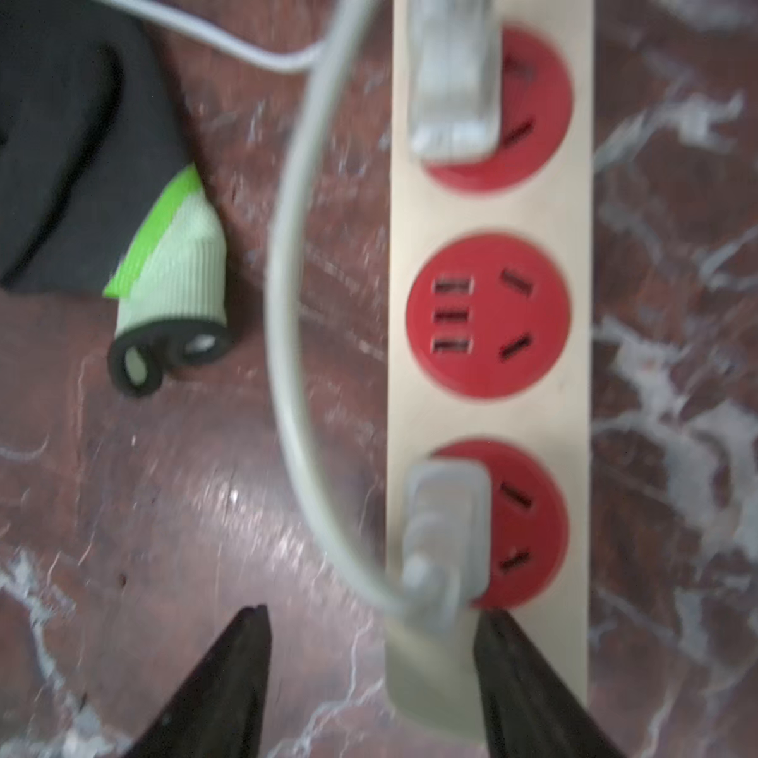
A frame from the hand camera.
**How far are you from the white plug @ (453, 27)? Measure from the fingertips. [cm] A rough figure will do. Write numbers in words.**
Eleven centimetres.

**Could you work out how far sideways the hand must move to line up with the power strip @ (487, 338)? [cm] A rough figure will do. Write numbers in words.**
Right by three centimetres.

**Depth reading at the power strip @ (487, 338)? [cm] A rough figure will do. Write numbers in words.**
Ten centimetres.

